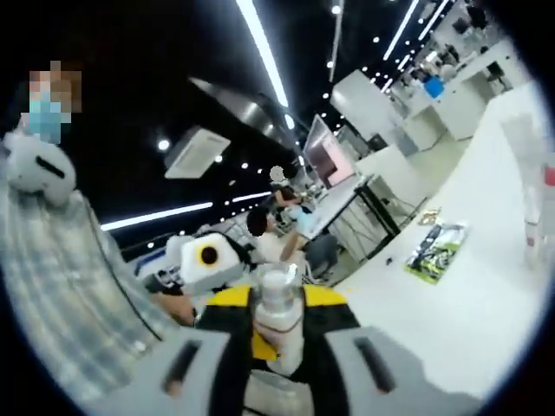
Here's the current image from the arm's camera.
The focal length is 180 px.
From the lens, the surface at (342,308) is about 8 centimeters away.
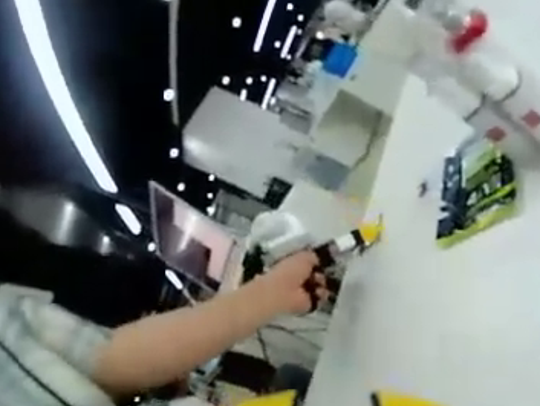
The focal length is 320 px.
From the lens, the surface at (416,65) is about 24 centimeters away.
